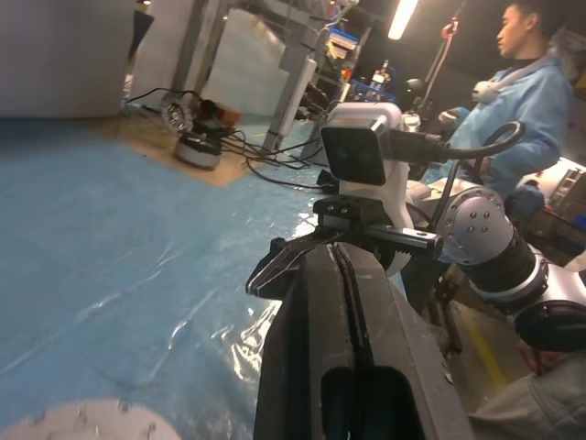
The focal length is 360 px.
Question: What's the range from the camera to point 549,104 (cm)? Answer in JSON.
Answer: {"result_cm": 95.2}

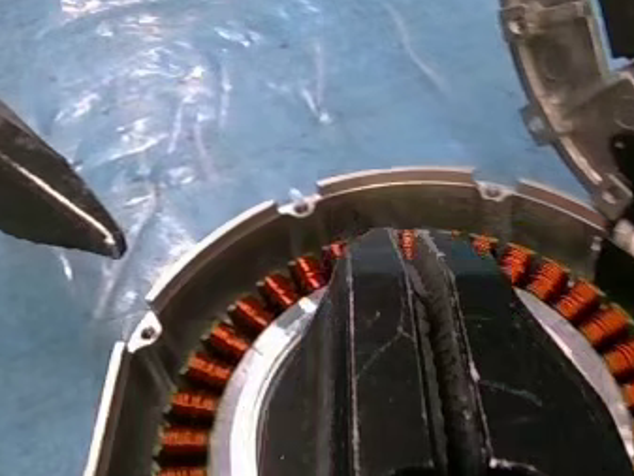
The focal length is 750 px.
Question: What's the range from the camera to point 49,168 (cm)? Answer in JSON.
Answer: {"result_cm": 13.6}

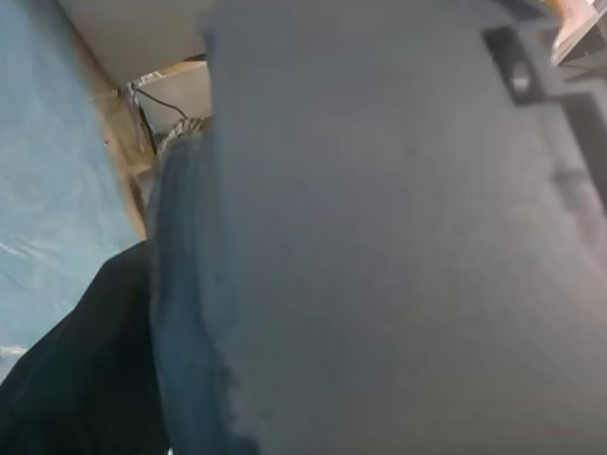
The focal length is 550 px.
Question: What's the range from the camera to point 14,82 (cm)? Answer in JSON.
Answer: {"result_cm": 40.3}

